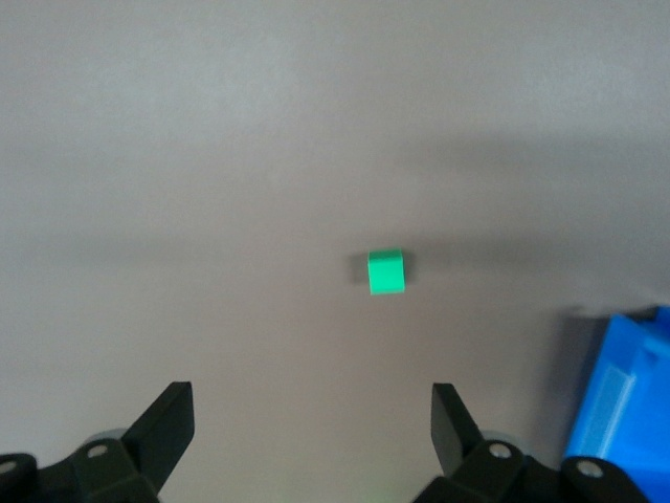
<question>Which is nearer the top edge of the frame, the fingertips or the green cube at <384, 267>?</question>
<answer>the green cube at <384, 267></answer>
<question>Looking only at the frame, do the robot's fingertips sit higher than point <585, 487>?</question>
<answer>yes</answer>
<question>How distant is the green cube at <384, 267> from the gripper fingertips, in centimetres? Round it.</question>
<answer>~26 centimetres</answer>
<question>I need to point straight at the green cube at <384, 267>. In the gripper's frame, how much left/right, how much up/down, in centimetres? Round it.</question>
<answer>right: 6 centimetres; up: 3 centimetres</answer>
